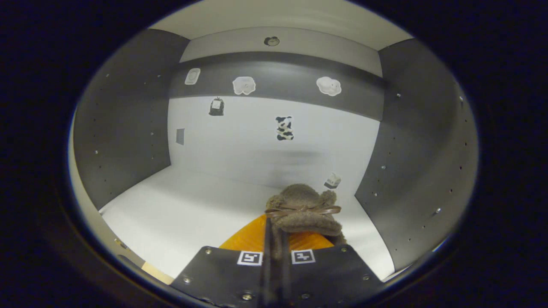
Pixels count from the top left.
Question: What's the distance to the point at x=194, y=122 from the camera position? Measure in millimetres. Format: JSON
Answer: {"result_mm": 262}

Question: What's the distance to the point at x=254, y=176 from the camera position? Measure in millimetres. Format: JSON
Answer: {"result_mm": 296}

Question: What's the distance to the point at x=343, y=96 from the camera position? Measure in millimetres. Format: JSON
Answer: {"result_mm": 216}

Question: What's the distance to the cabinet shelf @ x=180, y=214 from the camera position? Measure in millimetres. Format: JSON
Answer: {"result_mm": 171}

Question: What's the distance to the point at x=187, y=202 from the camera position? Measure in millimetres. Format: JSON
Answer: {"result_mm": 204}

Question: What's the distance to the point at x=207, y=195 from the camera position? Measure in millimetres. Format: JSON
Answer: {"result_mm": 240}

